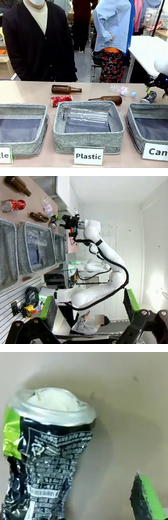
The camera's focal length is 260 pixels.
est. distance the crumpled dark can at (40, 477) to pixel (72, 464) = 22 millimetres
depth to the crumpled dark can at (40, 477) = 166 millimetres
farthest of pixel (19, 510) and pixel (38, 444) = Pixel (19, 510)
